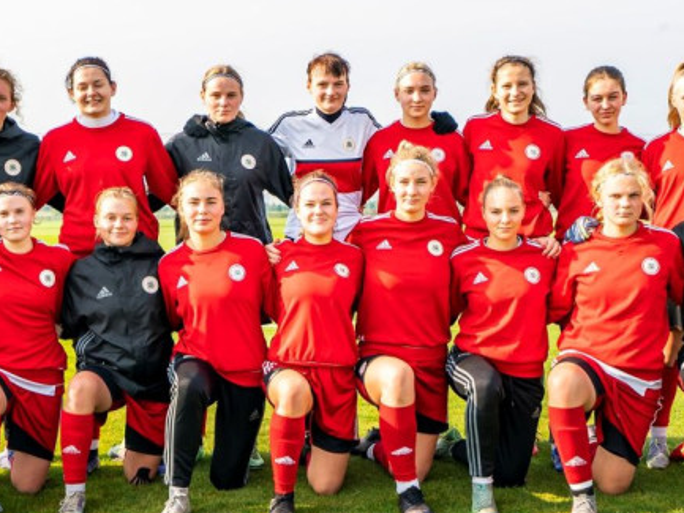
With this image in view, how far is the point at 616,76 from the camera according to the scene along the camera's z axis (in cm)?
463

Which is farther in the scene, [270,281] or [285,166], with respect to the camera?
[285,166]

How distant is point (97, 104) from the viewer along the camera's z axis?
430 centimetres

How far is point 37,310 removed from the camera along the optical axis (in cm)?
371

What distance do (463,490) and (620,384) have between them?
86cm

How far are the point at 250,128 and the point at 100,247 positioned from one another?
1.14m

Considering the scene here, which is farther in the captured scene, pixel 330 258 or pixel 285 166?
pixel 285 166

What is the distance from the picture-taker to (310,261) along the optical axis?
12.4 ft

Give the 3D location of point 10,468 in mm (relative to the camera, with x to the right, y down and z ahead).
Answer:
(-1666, 1064, 3820)

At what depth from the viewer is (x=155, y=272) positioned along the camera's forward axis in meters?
3.87

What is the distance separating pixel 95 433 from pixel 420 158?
2.16 m

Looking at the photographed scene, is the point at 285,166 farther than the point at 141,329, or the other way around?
the point at 285,166

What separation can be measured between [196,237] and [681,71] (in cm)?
276

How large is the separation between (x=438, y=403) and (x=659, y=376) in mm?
1008

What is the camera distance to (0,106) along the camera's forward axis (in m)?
4.16

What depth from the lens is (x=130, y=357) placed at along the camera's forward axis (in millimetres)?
3760

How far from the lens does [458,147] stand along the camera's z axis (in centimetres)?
457

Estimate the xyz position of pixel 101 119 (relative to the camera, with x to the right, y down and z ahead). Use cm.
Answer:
(-134, -77, 434)

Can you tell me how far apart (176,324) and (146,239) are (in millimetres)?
459

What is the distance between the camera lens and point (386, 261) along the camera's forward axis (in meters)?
3.90

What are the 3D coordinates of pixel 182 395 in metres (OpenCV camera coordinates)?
(-0.71, 0.62, 3.48)
